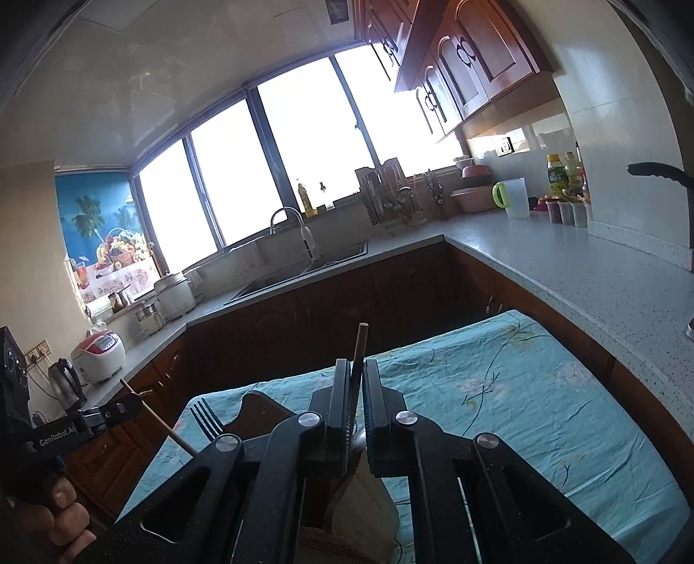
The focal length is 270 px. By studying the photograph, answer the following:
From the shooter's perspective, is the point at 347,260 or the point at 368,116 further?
the point at 368,116

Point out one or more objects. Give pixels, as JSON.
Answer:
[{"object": "brown chopstick", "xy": [361, 347]}, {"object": "fork", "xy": [207, 420]}]

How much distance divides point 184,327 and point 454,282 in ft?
4.642

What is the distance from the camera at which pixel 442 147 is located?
61.46 inches

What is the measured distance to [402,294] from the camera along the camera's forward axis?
1170 mm

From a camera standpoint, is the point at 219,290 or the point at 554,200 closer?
the point at 554,200

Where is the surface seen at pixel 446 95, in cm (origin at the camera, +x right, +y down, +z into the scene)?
(44.3, -94.9, 93.1)

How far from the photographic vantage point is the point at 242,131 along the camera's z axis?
160.7cm

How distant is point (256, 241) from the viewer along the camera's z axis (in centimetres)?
168.2

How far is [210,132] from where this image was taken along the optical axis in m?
1.607

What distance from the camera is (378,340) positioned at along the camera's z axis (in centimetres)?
125.7

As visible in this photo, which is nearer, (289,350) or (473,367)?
(473,367)

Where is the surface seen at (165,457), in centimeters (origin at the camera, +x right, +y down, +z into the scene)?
(-37.3, 31.8, 36.2)

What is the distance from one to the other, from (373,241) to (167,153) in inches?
77.02

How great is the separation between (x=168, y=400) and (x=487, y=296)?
142.4cm

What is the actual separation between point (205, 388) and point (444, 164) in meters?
2.069

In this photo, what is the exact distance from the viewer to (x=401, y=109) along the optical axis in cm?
150.5

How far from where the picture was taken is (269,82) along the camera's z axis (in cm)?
146.2
